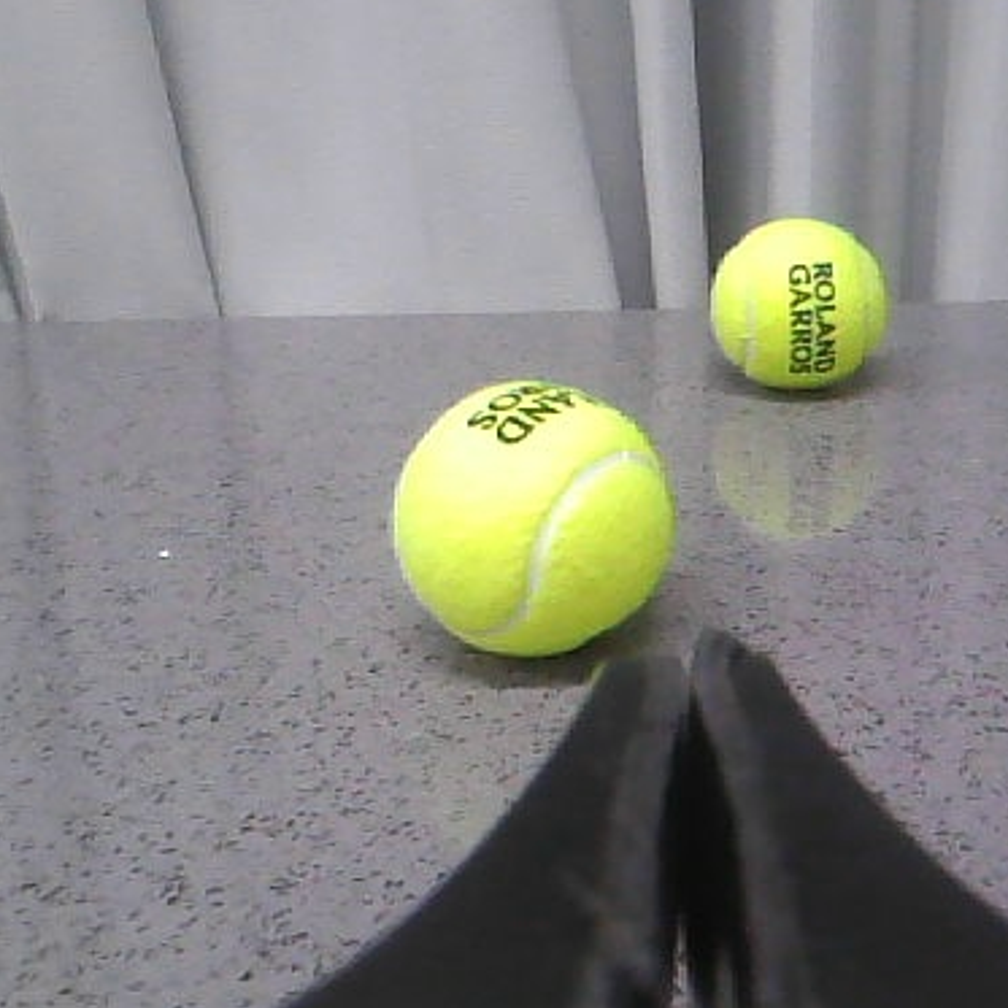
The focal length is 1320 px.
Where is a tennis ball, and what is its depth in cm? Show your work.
Location: (533, 517)
Edge pixels: (434, 618), (633, 419)
Apparent size = sqrt((633 - 434)^2 + (618 - 419)^2) = 281 px
True size: about 6.8 cm
Distance from the camera = focal length * true size / apparent size = 1320 * 6.8 / 281 = 31.9 cm
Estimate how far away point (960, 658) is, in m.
0.330
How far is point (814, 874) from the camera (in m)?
0.079
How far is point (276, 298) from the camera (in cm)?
66.6
